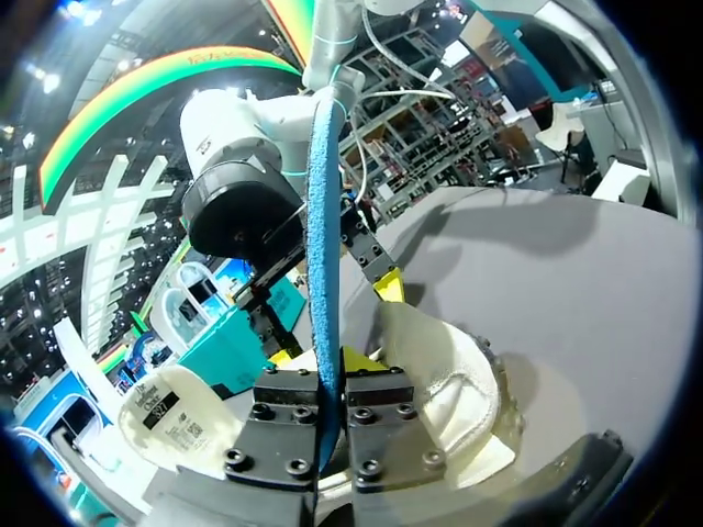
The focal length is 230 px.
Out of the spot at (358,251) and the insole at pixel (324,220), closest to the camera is the insole at pixel (324,220).
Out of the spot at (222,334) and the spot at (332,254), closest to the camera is the spot at (332,254).
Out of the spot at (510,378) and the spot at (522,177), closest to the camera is the spot at (510,378).
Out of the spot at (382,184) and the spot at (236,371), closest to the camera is the spot at (236,371).
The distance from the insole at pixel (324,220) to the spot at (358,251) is 8.8 cm.
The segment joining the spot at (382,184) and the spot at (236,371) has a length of 219.3 cm.
